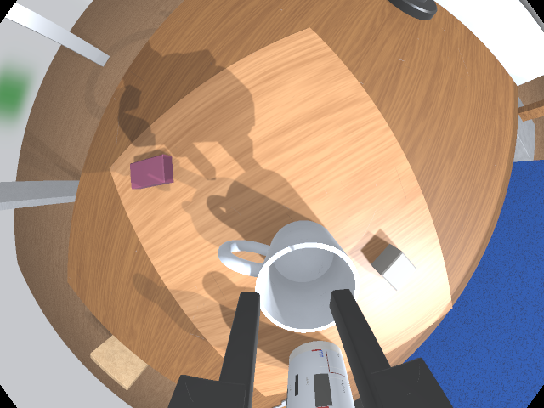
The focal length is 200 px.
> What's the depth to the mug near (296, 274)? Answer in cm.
19.2cm or so.
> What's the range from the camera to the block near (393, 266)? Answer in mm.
The depth is 156mm.
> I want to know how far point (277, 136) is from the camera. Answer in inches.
Point (277, 136) sits about 7.4in away.
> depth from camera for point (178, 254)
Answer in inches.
About 8.2in.
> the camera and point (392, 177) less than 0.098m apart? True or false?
false
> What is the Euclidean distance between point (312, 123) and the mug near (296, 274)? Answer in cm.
I'd say 14.9cm.
